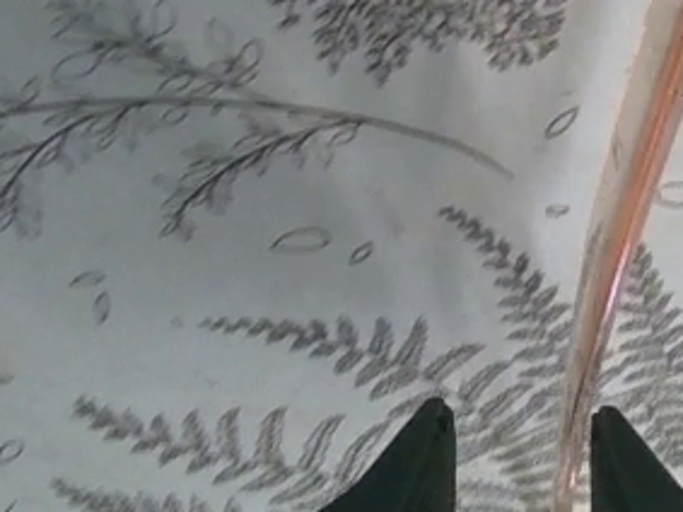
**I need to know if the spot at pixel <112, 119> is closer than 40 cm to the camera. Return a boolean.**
True

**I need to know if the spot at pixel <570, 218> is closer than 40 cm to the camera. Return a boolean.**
True

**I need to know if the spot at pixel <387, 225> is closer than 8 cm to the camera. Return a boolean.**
False

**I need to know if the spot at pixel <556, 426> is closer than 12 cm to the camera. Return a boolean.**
False

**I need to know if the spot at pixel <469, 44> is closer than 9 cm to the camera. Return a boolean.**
False

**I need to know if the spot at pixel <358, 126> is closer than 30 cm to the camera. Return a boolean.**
True

